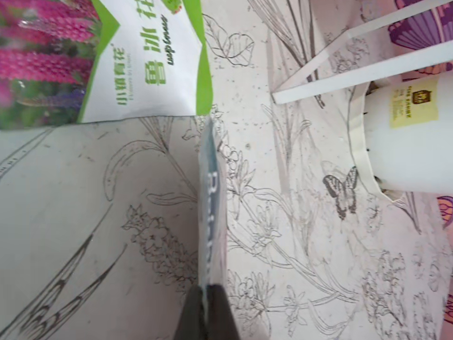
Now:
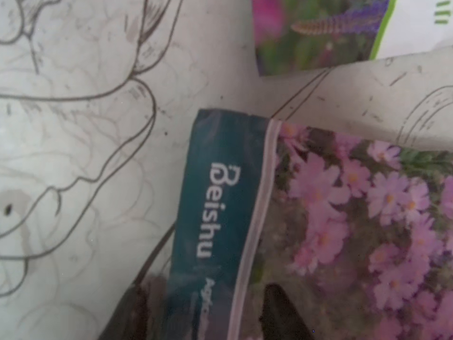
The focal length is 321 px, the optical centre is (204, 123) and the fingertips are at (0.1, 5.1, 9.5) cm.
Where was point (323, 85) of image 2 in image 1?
[48, 138]
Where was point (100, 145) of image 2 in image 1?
out of view
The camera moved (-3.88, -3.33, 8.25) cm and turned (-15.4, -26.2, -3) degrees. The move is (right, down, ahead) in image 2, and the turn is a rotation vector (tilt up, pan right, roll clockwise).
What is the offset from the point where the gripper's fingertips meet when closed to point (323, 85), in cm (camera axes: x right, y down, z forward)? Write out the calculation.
In image 1: (48, 138)
Lens distortion: small
Corrected for the turn = (48, 138) rotated by (15.4, 26.2, 3) degrees = (206, 48)
Shift in x = 206 − 323 = -117 px
Pixels from centre = 206 − 204 = 2 px
Depth = (focal length × move right − pixels from centre × move ahead) ÷ shift = (321 × (-3.88) − 2 × 8.25) ÷ (-117) = (-1245.48 − 16.5) ÷ (-117) = -1261.98 ÷ (-117) = 10.8 cm
Right of the camera = (x − centre x) × depth ÷ focal length = (323 − 204) × 10.8 ÷ 321 = 4.0 cm
Down from the camera = (y − centre y) × depth ÷ focal length = (85 − 123) × 10.8 ÷ 321 = -1.3 cm
From the fingertips = (right, down, depth) − fingertips = (4.0, -1.3, 10.8) − (0.1, 5.1, 9.5) = (3.9, -6.4, 1.3) cm
Is that point where the fingertips would close? no
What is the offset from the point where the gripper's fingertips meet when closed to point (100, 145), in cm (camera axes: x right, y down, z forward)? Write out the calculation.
In image 1: out of view, so can't triangulate
Estimated depth ≈ 9.1 cm
Right of the camera = (x − centre x) × depth ÷ focal length = (100 − 204) × 9.1 ÷ 321 = -2.9 cm
Down from the camera = (y − centre y) × depth ÷ focal length = (145 − 123) × 9.1 ÷ 321 = 0.6 cm
From the fingertips = (right, down, depth) − fingertips = (-2.9, 0.6, 9.1) − (0.1, 5.1, 9.5) = (-3.0, -4.5, -0.4) cm
Is that point where the fingertips would close? no
